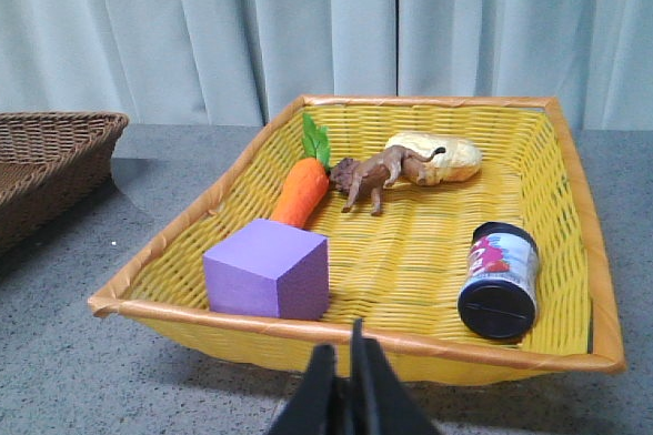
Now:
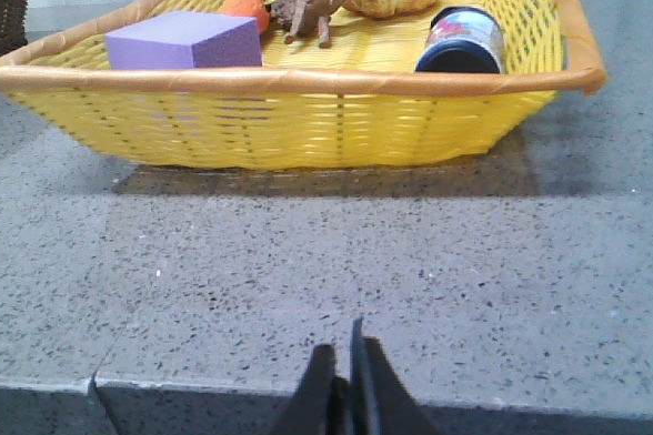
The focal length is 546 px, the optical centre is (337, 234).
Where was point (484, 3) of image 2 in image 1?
[521, 178]
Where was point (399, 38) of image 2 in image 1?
[442, 210]
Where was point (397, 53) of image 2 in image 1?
[439, 230]
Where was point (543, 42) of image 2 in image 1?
[573, 284]
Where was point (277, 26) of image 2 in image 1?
[334, 189]
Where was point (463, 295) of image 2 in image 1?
out of view
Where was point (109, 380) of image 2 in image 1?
out of view
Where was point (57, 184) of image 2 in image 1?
[148, 369]
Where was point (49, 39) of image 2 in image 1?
[153, 244]
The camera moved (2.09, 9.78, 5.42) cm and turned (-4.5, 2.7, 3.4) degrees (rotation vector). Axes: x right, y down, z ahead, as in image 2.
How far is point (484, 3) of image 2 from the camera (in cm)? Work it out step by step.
In image 1: (521, 178)
Lens distortion: small
With the camera's turn undone = (521, 178) rotated by (4.5, -2.7, -3.4) degrees = (490, 125)
Shift in y = 125 − 3 = 122 px
Pixels from centre = 125 − 234 = -109 px
Depth = (focal length × move down − pixels from centre × move ahead) / shift = (546 × 9.78 − (-109) × 5.42) / 122 = (5339.88 − (-590.78)) / 122 = 5930.66 / 122 = 48.6 cm
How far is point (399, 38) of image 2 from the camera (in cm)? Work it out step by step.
In image 1: (442, 210)
Lens distortion: small
With the camera's turn undone = (442, 210) rotated by (4.5, -2.7, -3.4) degrees = (413, 162)
Shift in y = 162 − 38 = 124 px
Pixels from centre = 162 − 234 = -72 px
Depth = (focal length × move down − pixels from centre × move ahead) / shift = (546 × 9.78 − (-72) × 5.42) / 124 = (5339.88 − (-390.24)) / 124 = 5730.12 / 124 = 46.2 cm
